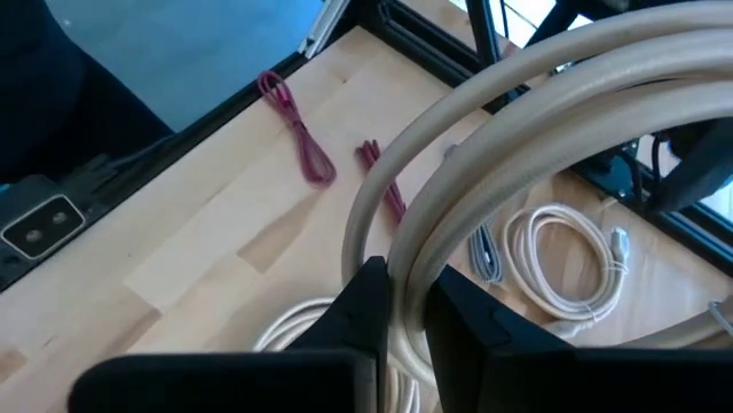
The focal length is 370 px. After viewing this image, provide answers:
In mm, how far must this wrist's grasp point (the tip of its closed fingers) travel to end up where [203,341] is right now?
238

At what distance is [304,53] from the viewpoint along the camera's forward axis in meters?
0.46

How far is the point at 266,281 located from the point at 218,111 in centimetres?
18.9

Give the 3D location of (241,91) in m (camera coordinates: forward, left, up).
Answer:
(0.405, 0.145, 0.126)

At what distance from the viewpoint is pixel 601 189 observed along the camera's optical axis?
0.47m

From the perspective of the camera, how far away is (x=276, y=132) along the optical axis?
39.4 cm

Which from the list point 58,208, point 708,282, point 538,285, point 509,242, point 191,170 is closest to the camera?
point 58,208

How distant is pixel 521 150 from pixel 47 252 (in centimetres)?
34.2

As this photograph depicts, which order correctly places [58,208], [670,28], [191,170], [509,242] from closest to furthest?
[670,28], [58,208], [191,170], [509,242]

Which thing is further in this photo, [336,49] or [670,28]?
[336,49]

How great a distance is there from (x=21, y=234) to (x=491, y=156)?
31.5 centimetres

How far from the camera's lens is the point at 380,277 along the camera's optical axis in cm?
8.9

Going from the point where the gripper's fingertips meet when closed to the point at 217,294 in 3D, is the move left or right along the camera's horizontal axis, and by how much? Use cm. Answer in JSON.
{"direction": "left", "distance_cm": 13.8}

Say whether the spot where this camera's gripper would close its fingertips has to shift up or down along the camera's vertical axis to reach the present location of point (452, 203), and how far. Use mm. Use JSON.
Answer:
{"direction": "up", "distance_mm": 19}

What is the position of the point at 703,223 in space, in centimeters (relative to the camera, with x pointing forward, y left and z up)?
(49.3, -44.2, -2.2)

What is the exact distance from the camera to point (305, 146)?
0.39 meters

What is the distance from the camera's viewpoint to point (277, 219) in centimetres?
34.7

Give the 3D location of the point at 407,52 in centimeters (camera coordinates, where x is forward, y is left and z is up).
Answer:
(51.1, -4.6, 21.3)

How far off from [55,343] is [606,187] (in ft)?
1.88

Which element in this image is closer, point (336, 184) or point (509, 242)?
point (336, 184)

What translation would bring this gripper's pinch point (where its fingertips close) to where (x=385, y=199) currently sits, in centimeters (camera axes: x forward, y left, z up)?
(28.0, -0.1, 2.7)

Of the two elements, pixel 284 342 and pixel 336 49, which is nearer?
pixel 284 342

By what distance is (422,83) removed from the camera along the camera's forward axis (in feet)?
1.63

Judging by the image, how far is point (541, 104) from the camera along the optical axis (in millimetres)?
69

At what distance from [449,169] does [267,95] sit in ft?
1.23

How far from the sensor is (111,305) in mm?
276

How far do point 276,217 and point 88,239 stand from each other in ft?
0.49
